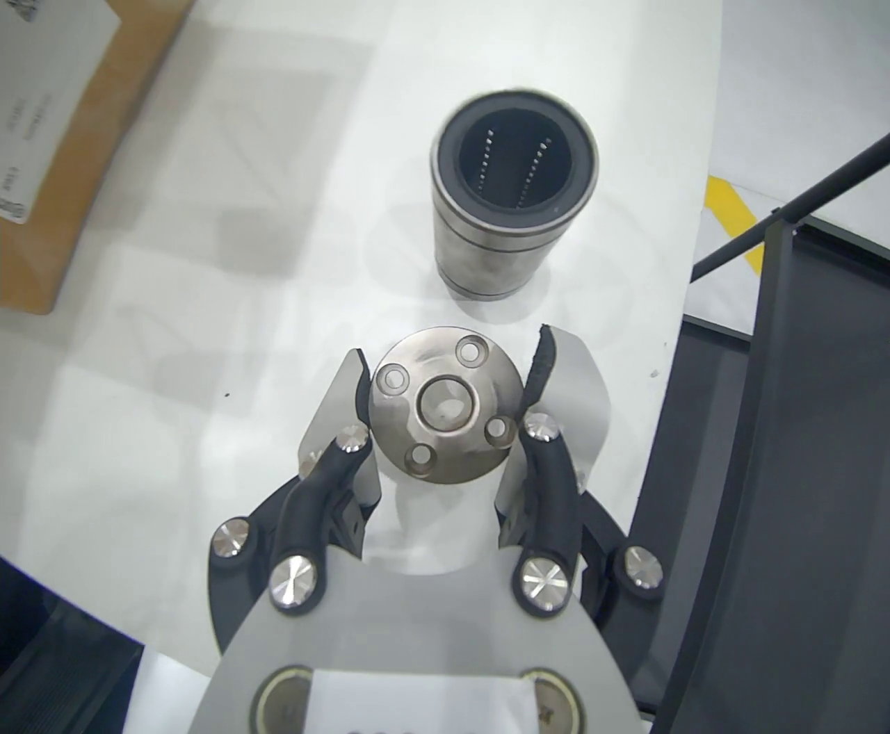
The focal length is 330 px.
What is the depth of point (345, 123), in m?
0.179
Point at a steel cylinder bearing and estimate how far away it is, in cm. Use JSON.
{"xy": [512, 188], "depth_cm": 13.6}
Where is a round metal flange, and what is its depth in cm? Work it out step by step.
Pixel: (445, 406)
Opposite edges: (432, 481), (456, 327)
Size in the image = sqrt((456 - 432)^2 + (481 - 327)^2) = 156 px
Physical size: about 5.6 cm
Depth = focal length * physical size / size in the image = 330 * 5.6 / 156 = 11.8 cm
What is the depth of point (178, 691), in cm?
15.4
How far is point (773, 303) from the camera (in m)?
0.347
